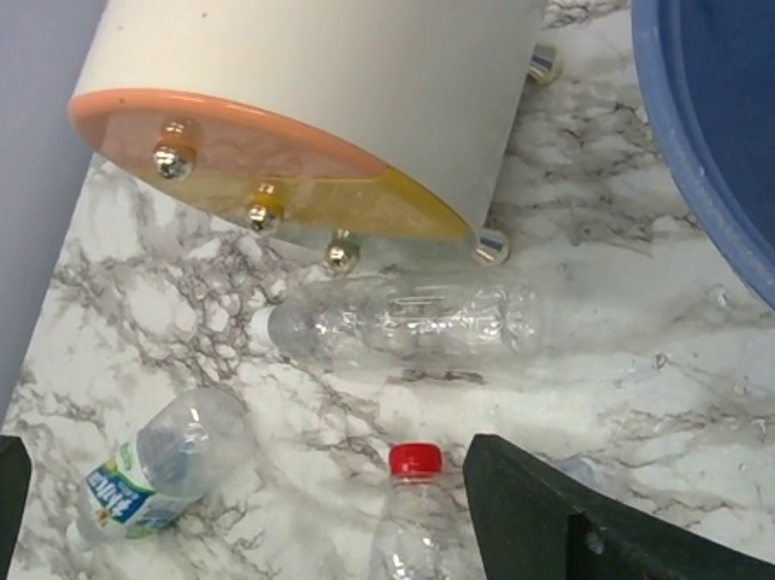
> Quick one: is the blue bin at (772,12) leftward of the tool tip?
no
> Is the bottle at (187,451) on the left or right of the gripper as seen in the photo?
I'd say left.
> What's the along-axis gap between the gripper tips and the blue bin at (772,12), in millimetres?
121 mm or so.
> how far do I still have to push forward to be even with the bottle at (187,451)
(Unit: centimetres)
About 22.2 cm.
